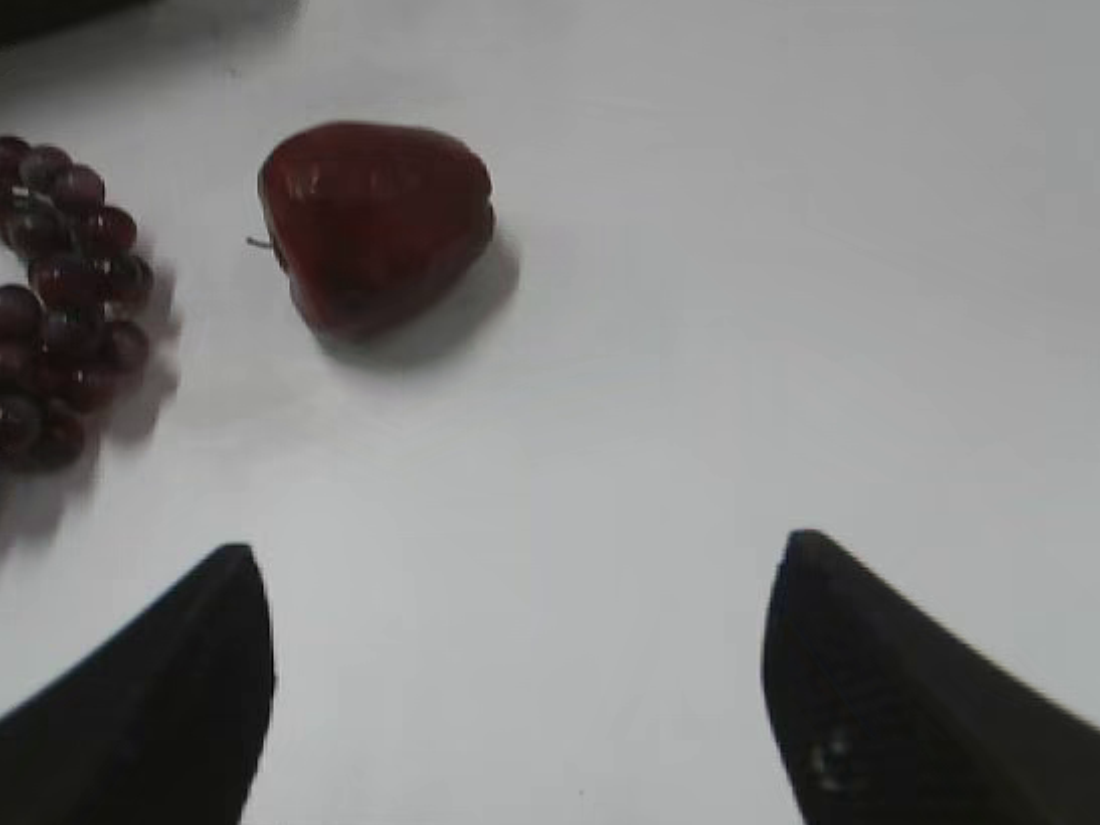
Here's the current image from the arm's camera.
Would you mind estimating how wide the red apple @ (375,218) is? Measure in cm. Answer: approximately 8 centimetres
i need the depth for the red apple @ (375,218)
Measure in cm. Answer: approximately 32 centimetres
